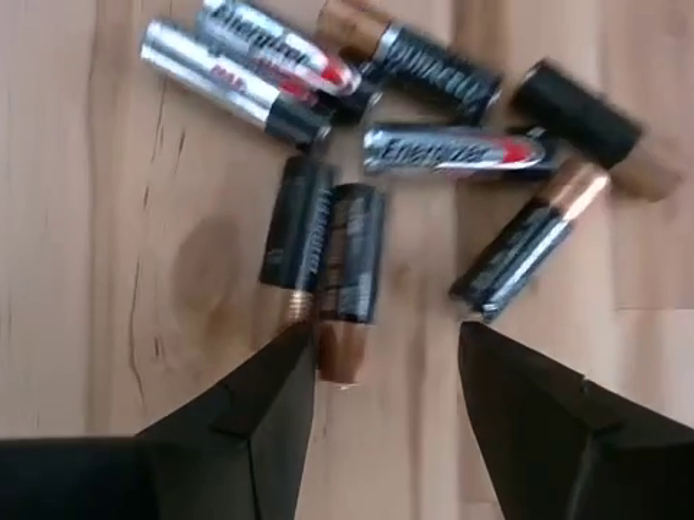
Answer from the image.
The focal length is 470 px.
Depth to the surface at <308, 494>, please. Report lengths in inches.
4.6
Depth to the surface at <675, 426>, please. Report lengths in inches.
2.4
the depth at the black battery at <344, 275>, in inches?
4.4
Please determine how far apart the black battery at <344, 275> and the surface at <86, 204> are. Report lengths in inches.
2.7
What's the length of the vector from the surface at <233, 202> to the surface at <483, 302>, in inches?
2.7
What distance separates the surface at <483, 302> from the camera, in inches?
4.6
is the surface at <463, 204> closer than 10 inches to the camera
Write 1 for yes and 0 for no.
1
